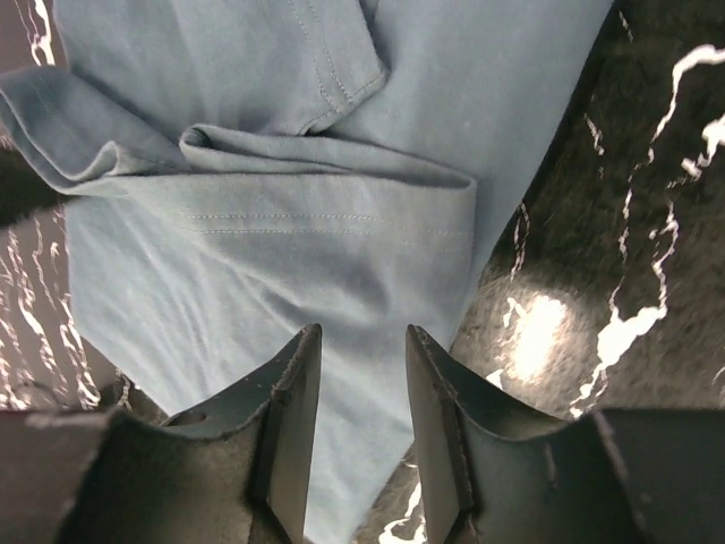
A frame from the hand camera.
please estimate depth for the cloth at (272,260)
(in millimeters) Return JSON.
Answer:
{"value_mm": 175}
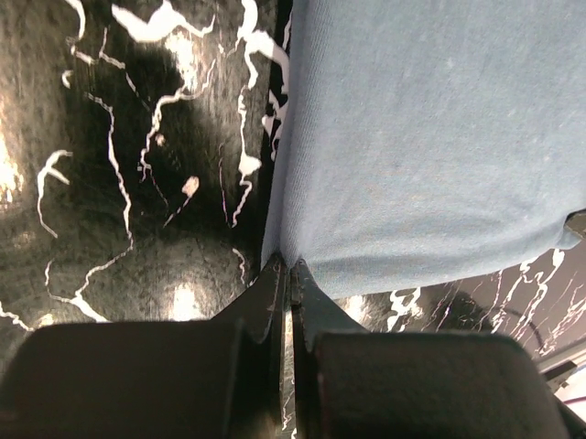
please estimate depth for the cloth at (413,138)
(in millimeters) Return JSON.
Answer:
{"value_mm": 145}
